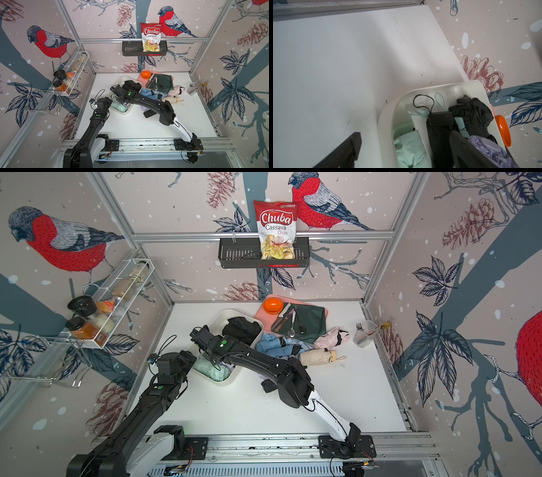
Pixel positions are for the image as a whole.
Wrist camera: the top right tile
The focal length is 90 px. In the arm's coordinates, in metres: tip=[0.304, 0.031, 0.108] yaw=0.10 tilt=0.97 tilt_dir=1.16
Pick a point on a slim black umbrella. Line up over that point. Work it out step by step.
Slim black umbrella: pixel (440, 131)
Spot straight below the gripper: (374, 127)
Error right in the picture ≈ 0.135 m
Error up in the picture ≈ -0.010 m
Picture right, in the arm's axes = (cos(yaw), sin(yaw)) = (cos(0.10), sin(0.10)) = (0.995, 0.100)
Picture up, in the arm's axes = (-sin(yaw), cos(yaw)) = (-0.100, 0.995)
Move = error right × picture right + error up × picture up = 0.135 × (0.995, 0.100) + (-0.010) × (-0.100, 0.995) = (0.135, 0.004) m
Goal = tip + move = (0.304, 0.031) + (0.135, 0.004) = (0.439, 0.035) m
Distance to move = √(0.135² + 0.004²) = 0.135 m
Lined up before moving (within 0.02 m)? 0.135 ≥ 0.02, so no
